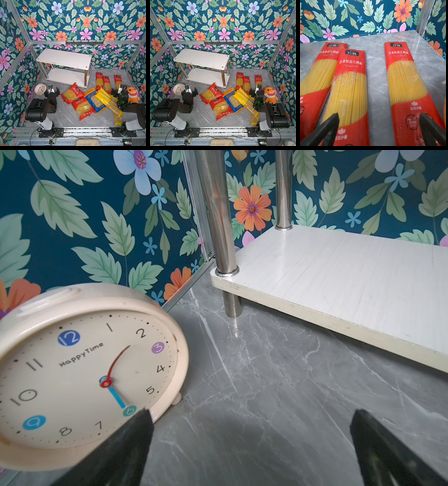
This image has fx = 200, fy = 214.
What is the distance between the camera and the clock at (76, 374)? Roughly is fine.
Maybe 0.14 metres.
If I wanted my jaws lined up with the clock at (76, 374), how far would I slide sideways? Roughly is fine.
Looks like 0.12 metres left.
